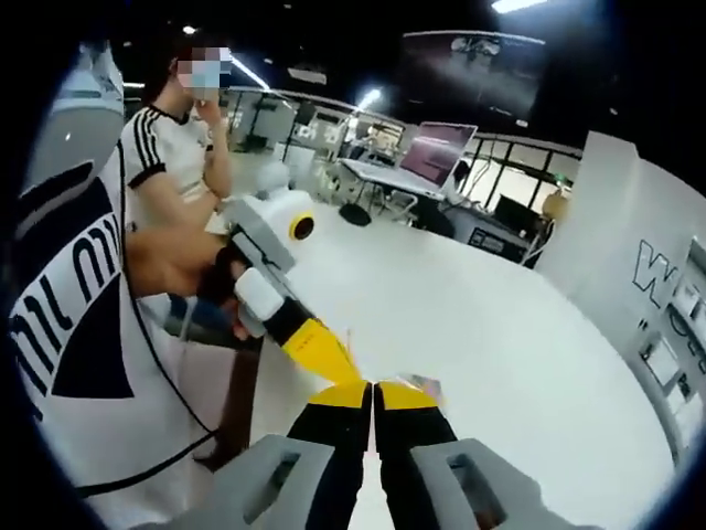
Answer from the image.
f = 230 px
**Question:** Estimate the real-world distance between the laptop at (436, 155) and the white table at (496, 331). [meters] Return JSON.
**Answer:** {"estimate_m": 0.569}

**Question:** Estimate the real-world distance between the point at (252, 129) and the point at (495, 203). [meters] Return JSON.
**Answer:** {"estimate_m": 5.589}

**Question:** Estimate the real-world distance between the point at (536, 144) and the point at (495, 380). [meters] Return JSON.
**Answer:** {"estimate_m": 4.417}

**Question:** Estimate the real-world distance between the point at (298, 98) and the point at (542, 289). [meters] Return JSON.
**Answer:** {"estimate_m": 5.914}

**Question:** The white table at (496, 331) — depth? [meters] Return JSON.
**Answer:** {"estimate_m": 0.349}

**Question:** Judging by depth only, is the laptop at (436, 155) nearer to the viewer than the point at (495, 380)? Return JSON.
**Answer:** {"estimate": false}

